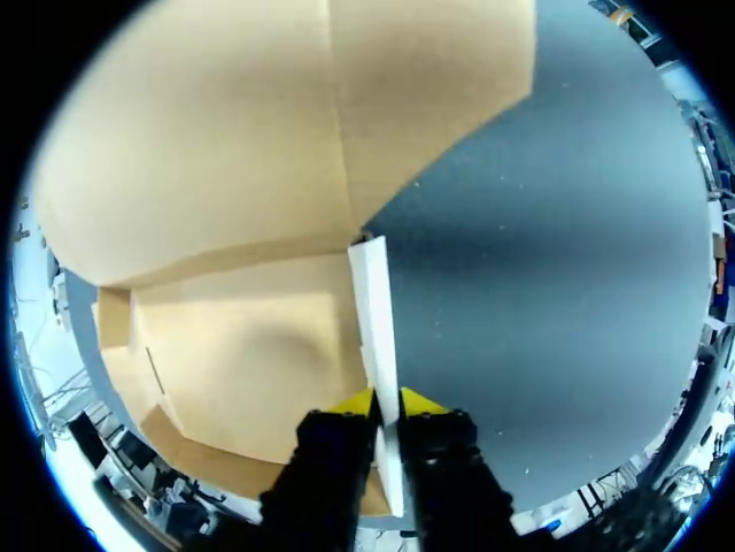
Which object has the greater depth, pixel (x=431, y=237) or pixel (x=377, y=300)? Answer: pixel (x=431, y=237)
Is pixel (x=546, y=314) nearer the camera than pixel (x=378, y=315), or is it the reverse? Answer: pixel (x=378, y=315)
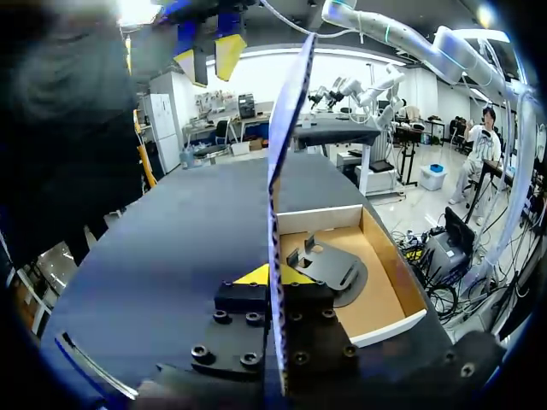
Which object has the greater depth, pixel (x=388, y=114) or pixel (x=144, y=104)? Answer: pixel (x=144, y=104)
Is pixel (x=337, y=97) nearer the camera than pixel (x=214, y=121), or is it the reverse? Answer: pixel (x=337, y=97)
